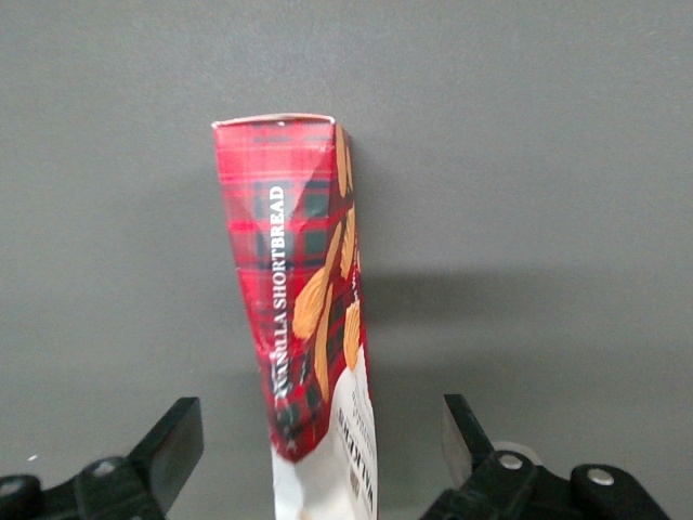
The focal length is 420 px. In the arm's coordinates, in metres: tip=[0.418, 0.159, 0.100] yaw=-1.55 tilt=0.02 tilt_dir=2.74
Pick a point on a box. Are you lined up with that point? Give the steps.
Box: pixel (309, 314)
Spot straight below the gripper: (318, 400)
Gap right in the picture ≈ -0.002 m
Gap up in the picture ≈ 0.036 m
Picture right, in the arm's axes = (cos(yaw), sin(yaw)) = (cos(-1.55), sin(-1.55)) = (0.021, -1.000)
Picture up, in the arm's axes = (-sin(yaw), cos(yaw)) = (1.000, 0.021)
Move = gap right × picture right + gap up × picture up = -0.002 × (0.021, -1.000) + 0.036 × (1.000, 0.021) = (0.036, 0.003) m
Goal = tip + move = (0.418, 0.159) + (0.036, 0.003) = (0.454, 0.162) m
Distance to move = √(0.036² + 0.003²) = 0.036 m
Lined up (within 0.02 m)? 0.036 ≥ 0.02, so no
